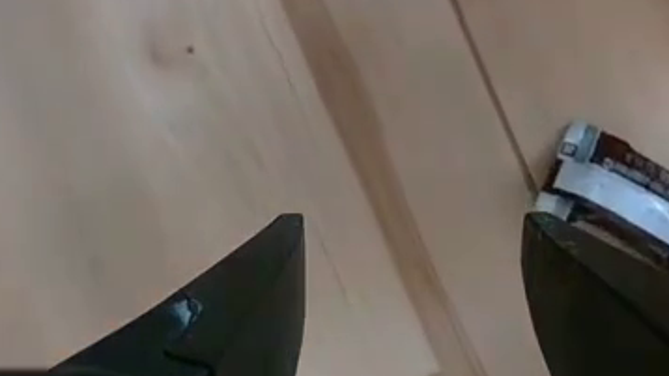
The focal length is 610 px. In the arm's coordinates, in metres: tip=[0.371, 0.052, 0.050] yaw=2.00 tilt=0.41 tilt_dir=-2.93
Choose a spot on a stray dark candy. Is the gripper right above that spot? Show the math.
Stray dark candy: pixel (654, 219)
Where the gripper would land: (390, 217)
Error right in the picture: about 0.071 m
Error up in the picture: about 0.001 m
Picture right, in the arm's axes = (cos(yaw), sin(yaw)) = (cos(2.00), sin(2.00)) = (-0.416, 0.909)
Picture up, in the arm's axes = (-sin(yaw), cos(yaw)) = (-0.909, -0.416)
Move = error right * picture right + error up * picture up = 0.071 * (-0.416, 0.909) + 0.001 * (-0.909, -0.416) = (-0.030, 0.064) m
Target = tip + move = (0.371, 0.052) + (-0.030, 0.064) = (0.341, 0.116) m
Length of the move = sqrt((-0.030)^2 + 0.064^2) = 0.071 m
Lined up (within 0.02 m)? 0.071 >= 0.02, so no
